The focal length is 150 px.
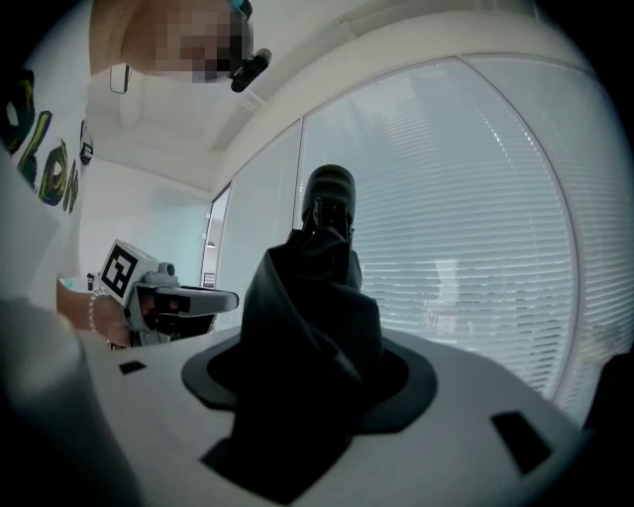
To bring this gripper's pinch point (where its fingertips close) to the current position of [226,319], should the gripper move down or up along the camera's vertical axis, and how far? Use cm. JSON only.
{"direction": "down", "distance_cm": 53.6}

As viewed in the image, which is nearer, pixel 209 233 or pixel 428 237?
pixel 428 237

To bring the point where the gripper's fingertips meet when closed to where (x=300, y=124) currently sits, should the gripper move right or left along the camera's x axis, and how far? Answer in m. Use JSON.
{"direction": "left", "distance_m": 0.115}

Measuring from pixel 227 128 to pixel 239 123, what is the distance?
220 mm

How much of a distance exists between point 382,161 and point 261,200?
2.782ft

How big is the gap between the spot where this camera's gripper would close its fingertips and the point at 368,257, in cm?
45.5

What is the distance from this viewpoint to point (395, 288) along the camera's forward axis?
0.45 metres

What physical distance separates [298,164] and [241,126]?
2062 millimetres

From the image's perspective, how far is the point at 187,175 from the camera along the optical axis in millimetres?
1821

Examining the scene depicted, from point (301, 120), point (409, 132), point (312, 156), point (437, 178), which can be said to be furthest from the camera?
point (301, 120)

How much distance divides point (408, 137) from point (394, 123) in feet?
0.39

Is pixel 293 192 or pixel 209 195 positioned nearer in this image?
pixel 293 192

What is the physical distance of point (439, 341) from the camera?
0.33 meters

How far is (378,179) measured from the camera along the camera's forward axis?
529 mm

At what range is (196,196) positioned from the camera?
1.89 meters

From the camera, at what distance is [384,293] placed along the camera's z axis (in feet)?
1.52

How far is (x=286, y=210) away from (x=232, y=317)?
3.098 ft

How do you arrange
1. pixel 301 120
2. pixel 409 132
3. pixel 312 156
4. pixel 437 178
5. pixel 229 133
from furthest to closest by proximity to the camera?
pixel 229 133, pixel 301 120, pixel 312 156, pixel 409 132, pixel 437 178

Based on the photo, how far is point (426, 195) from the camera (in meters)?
0.42

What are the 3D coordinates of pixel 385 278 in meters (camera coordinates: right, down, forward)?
(0.230, 0.092, 0.470)

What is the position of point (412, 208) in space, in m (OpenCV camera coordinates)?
(0.321, -0.144, 0.444)

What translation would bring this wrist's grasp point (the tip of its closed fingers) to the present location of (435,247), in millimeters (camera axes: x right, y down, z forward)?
(369, -66, 282)

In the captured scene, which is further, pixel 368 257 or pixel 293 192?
pixel 293 192

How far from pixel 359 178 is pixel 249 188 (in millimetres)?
1031

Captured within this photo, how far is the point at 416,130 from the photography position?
443 mm

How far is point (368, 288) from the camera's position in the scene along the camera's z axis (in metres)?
0.50

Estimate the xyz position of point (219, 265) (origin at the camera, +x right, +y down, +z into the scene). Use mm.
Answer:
(-1004, 151, 1376)
